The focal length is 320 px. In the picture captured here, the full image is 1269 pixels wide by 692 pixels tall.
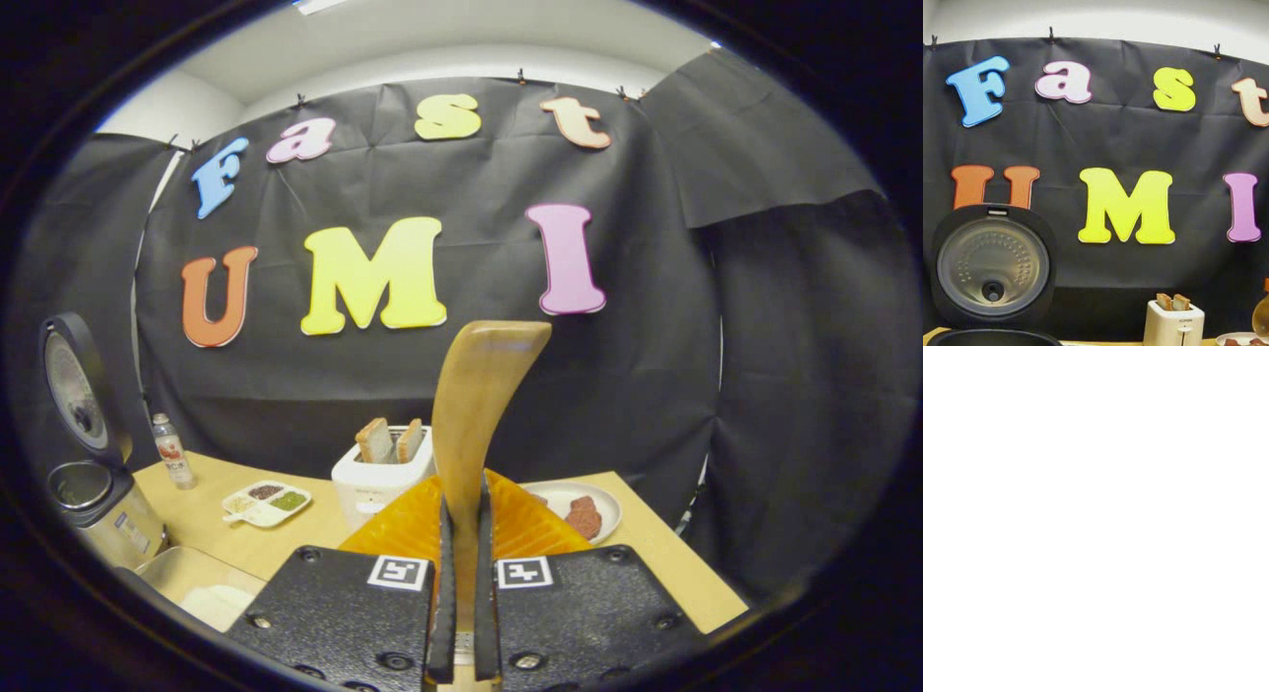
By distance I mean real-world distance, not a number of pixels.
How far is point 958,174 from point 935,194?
0.374 feet

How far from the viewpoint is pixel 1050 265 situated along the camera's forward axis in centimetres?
55.1

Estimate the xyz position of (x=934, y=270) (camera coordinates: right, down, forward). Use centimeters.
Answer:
(-28.2, 18.7, 47.2)

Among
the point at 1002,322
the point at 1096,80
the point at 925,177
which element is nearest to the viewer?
the point at 1002,322

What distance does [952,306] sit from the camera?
463 millimetres

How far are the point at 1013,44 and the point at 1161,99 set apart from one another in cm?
67.6

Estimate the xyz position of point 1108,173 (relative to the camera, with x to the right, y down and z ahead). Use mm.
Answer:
(44, 3, 1080)

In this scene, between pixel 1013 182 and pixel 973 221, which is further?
pixel 1013 182

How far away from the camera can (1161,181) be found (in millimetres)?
1086

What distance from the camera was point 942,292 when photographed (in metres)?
0.47

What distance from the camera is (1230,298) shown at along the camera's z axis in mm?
945

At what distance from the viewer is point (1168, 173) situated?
110.2cm

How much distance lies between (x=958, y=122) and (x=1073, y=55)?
56.3cm

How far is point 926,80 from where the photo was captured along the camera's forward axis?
113.1 cm

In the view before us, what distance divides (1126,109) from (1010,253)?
80.4 centimetres

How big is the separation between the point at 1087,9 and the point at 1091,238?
1460mm

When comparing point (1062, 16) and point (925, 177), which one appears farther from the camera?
point (1062, 16)

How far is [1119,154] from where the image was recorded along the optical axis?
1.11m

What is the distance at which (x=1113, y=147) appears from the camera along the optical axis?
3.647 feet

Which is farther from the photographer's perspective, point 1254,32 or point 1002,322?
point 1254,32

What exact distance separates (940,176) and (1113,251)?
2.185 feet

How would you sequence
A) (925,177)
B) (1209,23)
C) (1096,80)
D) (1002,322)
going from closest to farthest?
(1002,322), (925,177), (1096,80), (1209,23)

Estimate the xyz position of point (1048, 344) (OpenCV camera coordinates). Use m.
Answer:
(-0.069, 0.303, 0.421)
